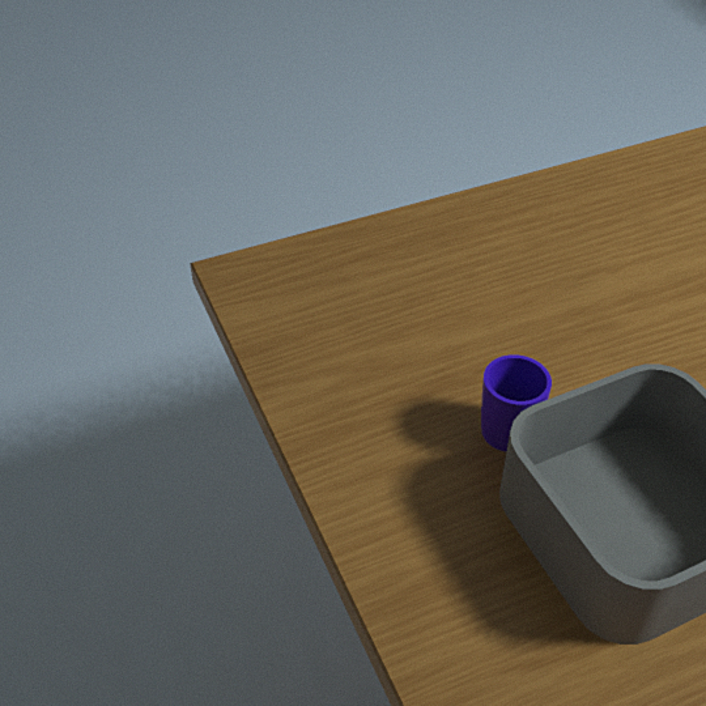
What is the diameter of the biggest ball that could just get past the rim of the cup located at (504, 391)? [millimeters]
46
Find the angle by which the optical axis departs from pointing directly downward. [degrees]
44
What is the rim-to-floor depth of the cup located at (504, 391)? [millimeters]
58
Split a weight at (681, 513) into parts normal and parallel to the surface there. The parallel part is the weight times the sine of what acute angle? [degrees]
0
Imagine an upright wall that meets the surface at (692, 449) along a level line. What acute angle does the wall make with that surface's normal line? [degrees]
90
